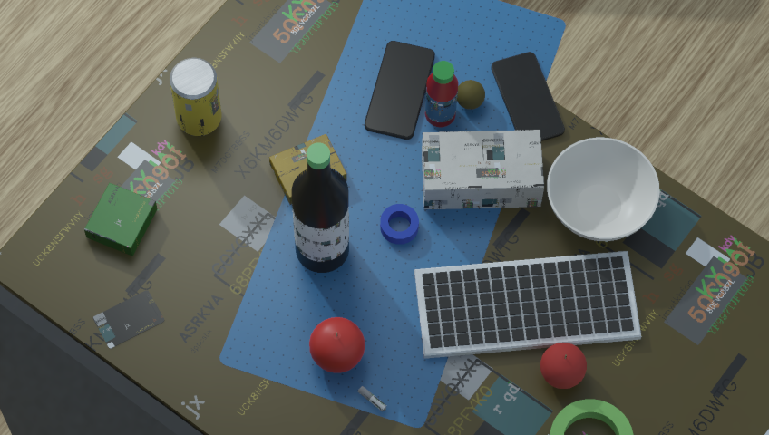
So how far away from us is the can located at (196, 96) in this picture (feet)? Answer in a sentence.
I'd estimate 9.8 ft.

Where along the depth axis is the box located at (481, 169), counting from the camera (feet)? Tell me briefly.
9.8 ft, roughly.

The spot at (606, 139) is how far from the camera (feet)? Answer in a sentence.
That's 9.9 ft.

How far does the bottle located at (442, 95) lie from the point of view of this shot (feet)? Tell me briefly.
Around 9.9 ft.

Depth reading at the spot at (330, 209) (feet)? Answer in a sentence.
It's roughly 9.3 ft from the lens.

Where along the depth axis is the spot at (430, 197), counting from the camera (feet)? Tell me briefly.
Depth: 9.9 ft.

